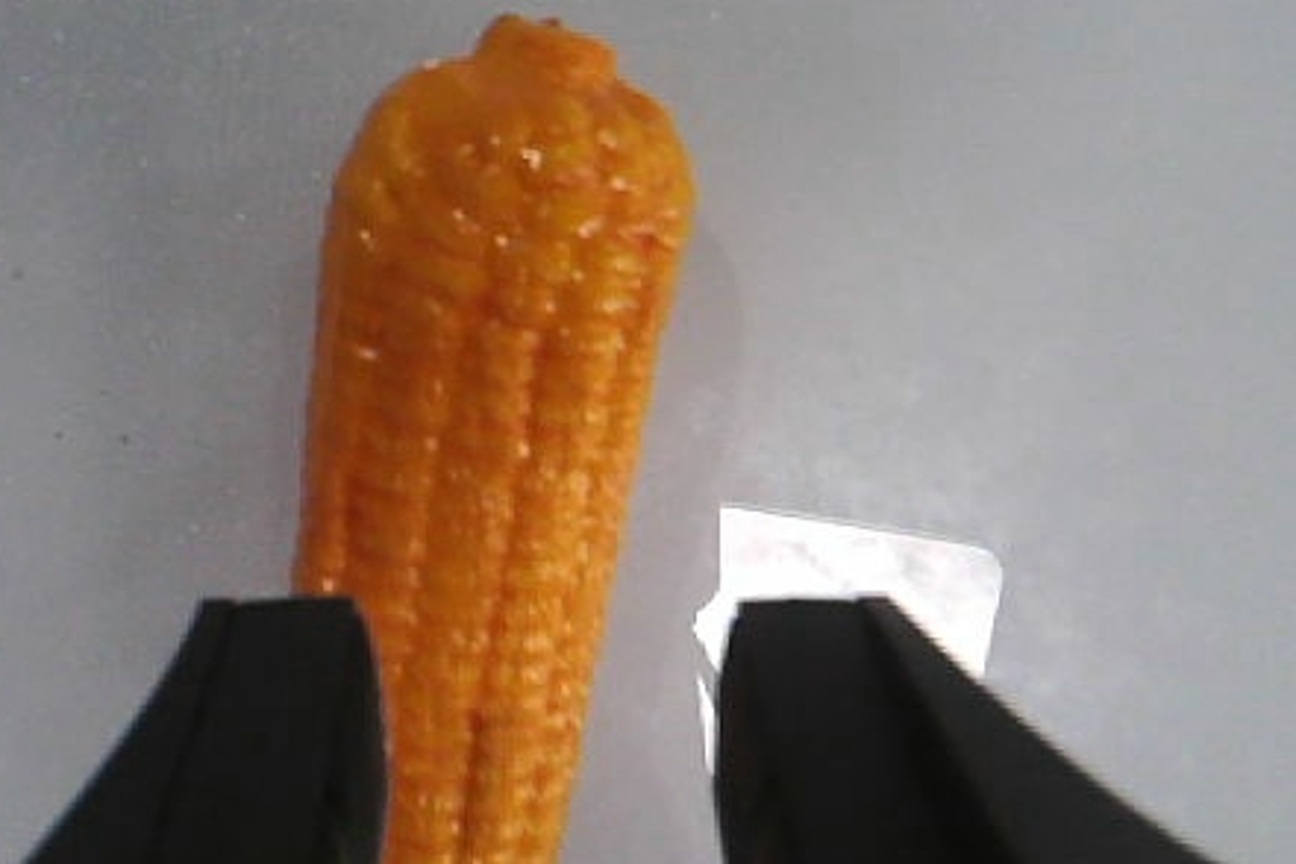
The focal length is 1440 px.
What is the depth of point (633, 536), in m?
0.220
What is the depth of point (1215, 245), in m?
0.211
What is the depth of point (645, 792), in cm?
22.6
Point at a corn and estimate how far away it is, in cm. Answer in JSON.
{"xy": [512, 192], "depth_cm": 17.0}
